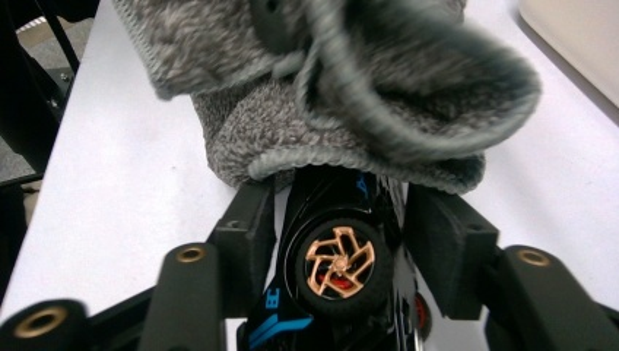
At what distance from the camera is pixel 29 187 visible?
11.17 inches

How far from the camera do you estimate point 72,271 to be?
138 mm

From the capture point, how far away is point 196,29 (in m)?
0.096

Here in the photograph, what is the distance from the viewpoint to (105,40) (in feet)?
0.757

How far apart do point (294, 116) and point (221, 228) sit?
0.041 metres

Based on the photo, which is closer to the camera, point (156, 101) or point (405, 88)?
point (405, 88)

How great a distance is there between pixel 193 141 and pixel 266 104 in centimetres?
9.5

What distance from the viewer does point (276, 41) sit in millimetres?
93

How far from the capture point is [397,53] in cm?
8.4

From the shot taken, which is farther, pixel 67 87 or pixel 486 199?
pixel 67 87

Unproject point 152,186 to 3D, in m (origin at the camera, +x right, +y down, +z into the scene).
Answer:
(-0.080, 0.006, 0.162)

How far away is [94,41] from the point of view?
0.755 feet

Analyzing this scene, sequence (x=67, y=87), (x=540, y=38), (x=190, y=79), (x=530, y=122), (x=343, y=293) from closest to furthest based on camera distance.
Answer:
(x=343, y=293)
(x=190, y=79)
(x=530, y=122)
(x=540, y=38)
(x=67, y=87)

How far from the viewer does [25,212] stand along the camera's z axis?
0.263 meters

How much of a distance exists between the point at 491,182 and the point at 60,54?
166.2 cm

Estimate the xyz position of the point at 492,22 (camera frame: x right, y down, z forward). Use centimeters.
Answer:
(13.9, -11.5, 23.8)

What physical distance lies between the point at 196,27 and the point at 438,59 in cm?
7.0

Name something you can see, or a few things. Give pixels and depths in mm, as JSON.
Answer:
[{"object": "copper-spoked wheel", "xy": [339, 259], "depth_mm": 77}]
